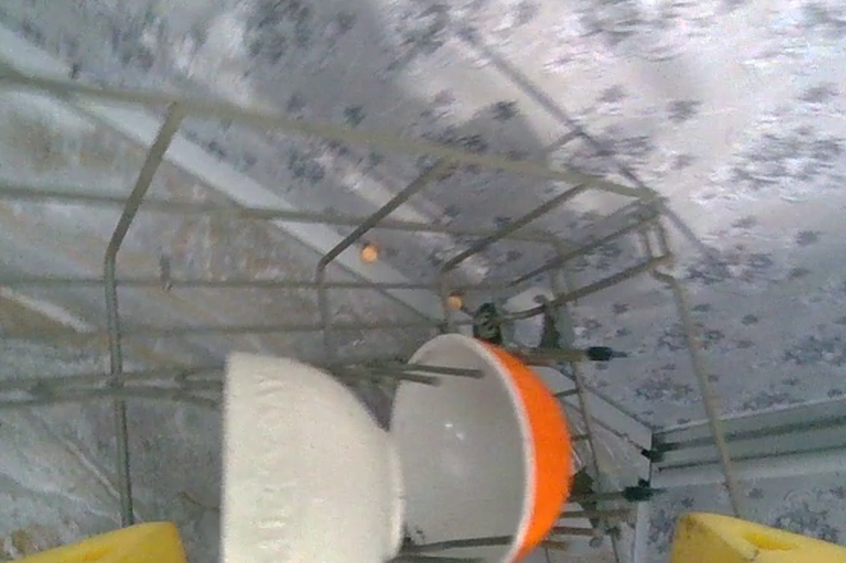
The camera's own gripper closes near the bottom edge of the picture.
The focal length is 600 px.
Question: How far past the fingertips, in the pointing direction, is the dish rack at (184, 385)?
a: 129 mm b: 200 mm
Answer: b

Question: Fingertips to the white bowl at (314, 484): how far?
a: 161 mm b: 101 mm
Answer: b

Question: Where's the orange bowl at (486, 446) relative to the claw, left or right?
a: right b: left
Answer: a

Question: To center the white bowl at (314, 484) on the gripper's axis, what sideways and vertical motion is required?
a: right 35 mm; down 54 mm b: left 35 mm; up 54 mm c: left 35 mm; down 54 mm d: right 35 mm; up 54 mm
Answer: c

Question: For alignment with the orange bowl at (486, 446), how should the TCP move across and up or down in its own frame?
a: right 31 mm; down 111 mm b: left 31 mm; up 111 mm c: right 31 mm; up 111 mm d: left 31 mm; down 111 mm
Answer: a

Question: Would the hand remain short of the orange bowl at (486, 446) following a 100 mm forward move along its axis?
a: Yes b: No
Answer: a

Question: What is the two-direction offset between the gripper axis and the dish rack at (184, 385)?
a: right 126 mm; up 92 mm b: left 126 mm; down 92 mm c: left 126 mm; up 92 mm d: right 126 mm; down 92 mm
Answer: b

